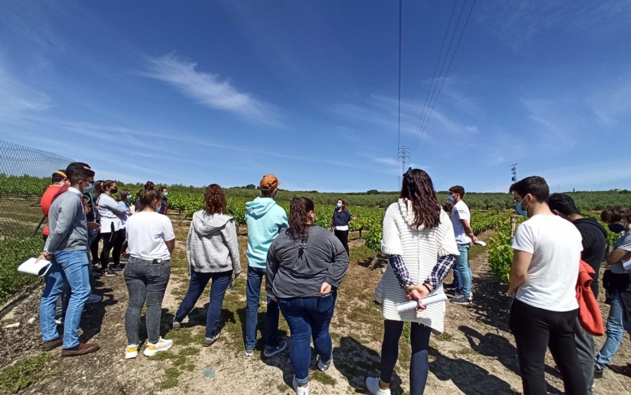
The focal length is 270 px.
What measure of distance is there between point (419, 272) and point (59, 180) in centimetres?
439

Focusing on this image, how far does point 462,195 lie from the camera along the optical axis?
495 cm

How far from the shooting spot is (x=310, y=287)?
7.68ft

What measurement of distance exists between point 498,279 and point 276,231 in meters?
6.98

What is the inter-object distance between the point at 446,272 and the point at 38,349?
4389 mm

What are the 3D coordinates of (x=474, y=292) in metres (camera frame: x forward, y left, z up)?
(6.14, -3.56, -2.12)

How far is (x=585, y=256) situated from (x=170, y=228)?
171 inches

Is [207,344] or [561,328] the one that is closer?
[561,328]

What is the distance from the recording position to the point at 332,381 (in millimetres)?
2838

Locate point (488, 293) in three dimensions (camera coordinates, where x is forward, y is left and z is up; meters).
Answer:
(6.16, -3.88, -2.15)

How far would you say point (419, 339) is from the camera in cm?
215

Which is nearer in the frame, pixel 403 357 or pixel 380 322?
pixel 403 357

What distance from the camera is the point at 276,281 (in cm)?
241

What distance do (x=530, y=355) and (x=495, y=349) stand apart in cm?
218

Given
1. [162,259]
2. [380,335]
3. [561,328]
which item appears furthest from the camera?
[380,335]

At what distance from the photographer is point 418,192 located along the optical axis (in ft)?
6.85

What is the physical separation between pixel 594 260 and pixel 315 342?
2.94 meters

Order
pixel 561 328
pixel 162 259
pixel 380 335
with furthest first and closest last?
pixel 380 335, pixel 162 259, pixel 561 328

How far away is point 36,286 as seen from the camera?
15.9ft

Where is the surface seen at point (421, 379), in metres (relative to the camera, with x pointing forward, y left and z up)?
(2.19, -0.85, -1.45)

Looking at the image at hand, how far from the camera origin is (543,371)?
6.46 ft

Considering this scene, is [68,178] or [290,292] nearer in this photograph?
[290,292]

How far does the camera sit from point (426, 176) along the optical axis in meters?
2.17
